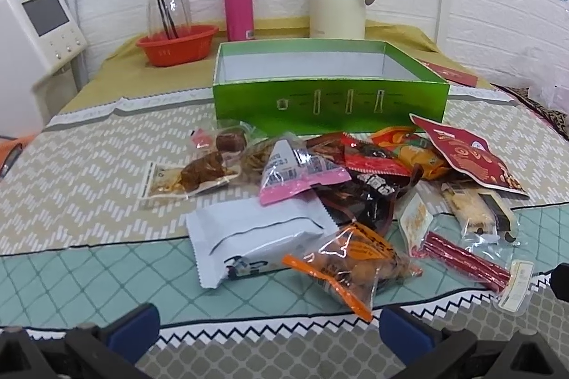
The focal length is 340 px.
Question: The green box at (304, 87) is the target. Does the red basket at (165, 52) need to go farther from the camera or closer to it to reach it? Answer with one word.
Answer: closer

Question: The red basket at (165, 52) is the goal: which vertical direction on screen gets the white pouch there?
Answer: up

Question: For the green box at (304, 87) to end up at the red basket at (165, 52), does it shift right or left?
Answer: left

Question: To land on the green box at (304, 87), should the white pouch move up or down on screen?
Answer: up

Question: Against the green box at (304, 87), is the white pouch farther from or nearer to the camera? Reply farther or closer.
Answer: closer

